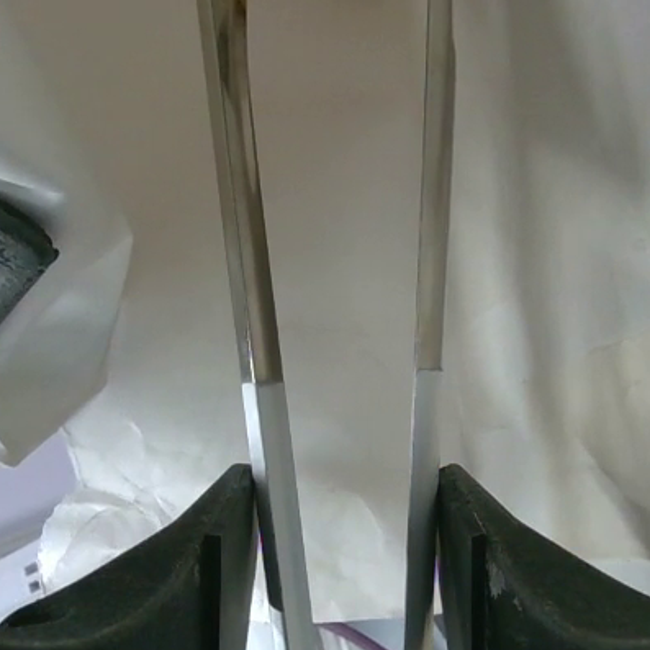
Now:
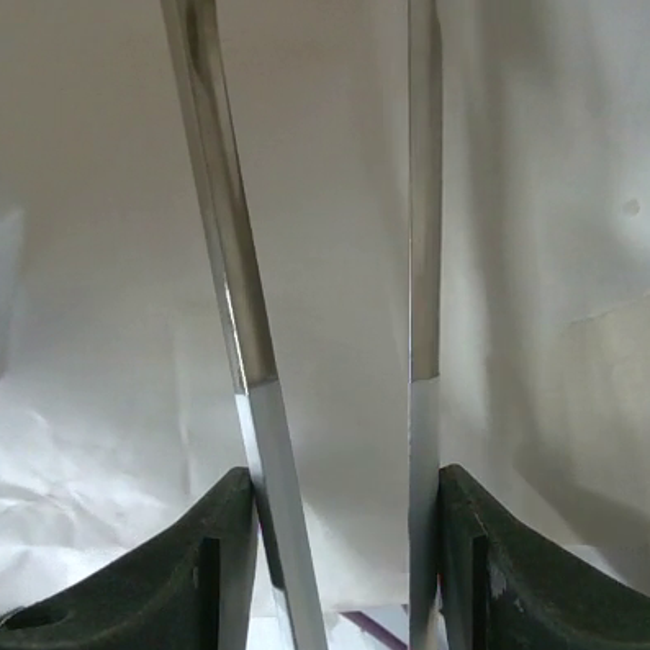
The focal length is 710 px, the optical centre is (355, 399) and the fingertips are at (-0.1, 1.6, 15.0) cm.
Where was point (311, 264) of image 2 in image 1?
[357, 291]
